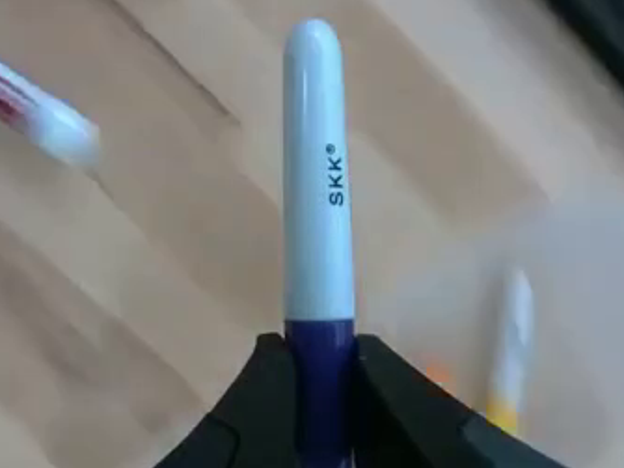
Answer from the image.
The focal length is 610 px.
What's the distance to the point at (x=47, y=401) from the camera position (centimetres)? 22.4cm.
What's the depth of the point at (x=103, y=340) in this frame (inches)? 9.0in.
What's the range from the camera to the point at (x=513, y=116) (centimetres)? 25.8cm.
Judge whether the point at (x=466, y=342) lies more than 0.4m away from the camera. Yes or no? No.
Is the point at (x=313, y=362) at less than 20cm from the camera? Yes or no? Yes.
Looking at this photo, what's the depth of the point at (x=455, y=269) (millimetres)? 252mm.
